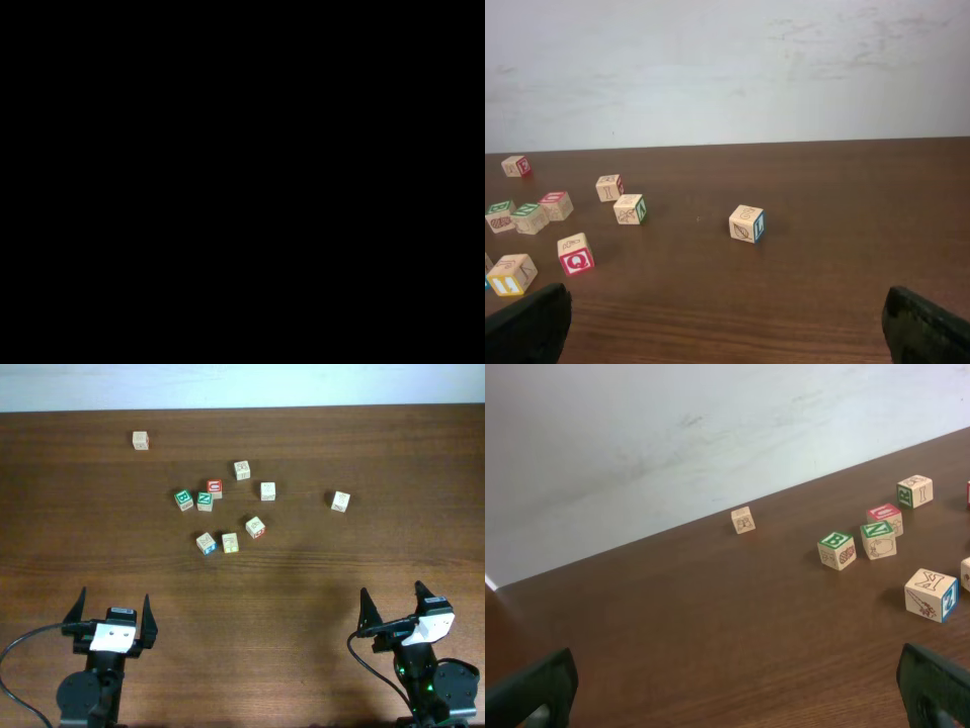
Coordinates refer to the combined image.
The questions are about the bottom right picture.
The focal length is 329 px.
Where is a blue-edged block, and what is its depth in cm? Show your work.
Position in the image: (932, 595)
Edges: (904, 586), (956, 603)
Size in pixels = sqrt((956 - 904)^2 + (603 - 586)^2) = 55 px
Real size: about 4.4 cm
Distance = focal length * real size / size in pixels = 329 * 4.4 / 55 = 26.3 cm
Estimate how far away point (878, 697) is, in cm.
24.2
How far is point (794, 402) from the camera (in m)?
0.546
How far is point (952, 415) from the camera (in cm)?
57.3
